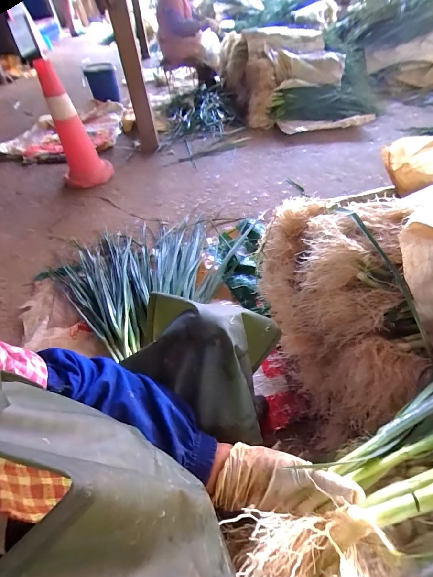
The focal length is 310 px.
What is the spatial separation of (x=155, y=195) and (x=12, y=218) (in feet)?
2.516

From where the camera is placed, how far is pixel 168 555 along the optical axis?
207mm

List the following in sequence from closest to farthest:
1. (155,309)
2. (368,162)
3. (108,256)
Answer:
(155,309) < (108,256) < (368,162)

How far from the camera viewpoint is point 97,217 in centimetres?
151.3

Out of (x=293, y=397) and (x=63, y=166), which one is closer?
(x=293, y=397)

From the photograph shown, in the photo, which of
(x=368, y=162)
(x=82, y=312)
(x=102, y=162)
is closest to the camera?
(x=82, y=312)

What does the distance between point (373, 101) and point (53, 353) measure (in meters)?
2.856

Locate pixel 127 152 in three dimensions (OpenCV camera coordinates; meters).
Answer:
(-0.593, -0.903, 2.022)

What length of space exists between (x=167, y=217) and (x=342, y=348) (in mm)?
1047

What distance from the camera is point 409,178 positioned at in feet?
2.454

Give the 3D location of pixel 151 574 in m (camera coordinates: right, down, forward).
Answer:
(-0.040, 0.176, 0.193)

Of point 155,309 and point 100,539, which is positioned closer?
point 100,539

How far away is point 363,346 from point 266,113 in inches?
88.13

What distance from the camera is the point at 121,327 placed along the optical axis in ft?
3.069

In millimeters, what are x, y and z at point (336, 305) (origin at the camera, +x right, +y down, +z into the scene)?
(229, 33, 589)

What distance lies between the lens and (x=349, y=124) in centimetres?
196.7

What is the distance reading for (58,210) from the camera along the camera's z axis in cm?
155.9

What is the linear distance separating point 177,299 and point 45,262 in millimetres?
1067

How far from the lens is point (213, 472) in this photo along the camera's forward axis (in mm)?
338

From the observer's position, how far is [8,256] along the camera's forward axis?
4.184ft

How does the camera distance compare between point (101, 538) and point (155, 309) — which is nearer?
point (101, 538)

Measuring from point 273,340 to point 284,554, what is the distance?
0.287 m

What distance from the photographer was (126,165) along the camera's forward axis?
193.2cm
